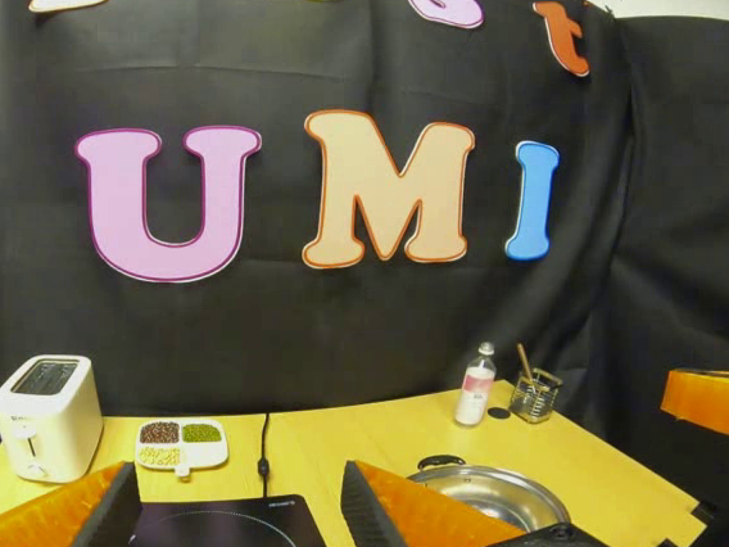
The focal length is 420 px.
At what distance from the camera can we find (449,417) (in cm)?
77.1

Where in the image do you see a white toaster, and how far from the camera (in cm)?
[48, 414], 35.7 cm

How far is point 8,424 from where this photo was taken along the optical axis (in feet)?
1.079

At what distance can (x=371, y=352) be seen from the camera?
0.772m

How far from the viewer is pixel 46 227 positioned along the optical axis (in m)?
0.502

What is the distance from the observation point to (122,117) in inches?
20.59

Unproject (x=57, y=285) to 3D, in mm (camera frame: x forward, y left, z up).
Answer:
(522, 485, -18)

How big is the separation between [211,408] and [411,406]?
0.405 meters

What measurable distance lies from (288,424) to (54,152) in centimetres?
67.5

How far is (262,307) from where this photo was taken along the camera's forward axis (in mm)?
668

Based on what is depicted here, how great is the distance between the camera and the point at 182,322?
62.0cm

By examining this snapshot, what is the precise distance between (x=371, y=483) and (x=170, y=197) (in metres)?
0.585

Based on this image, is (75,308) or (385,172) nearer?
(75,308)

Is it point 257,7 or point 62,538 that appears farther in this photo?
point 257,7

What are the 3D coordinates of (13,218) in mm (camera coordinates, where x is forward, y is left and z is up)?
(473, 546, 112)

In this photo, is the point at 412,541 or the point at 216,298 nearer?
the point at 412,541

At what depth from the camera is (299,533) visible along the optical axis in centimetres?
38.0

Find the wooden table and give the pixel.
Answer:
(614, 471)

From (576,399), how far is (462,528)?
1.055 metres

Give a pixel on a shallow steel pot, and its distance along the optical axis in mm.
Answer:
[493,493], 495 mm

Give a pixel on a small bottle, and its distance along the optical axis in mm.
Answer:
(475, 384), 724 mm
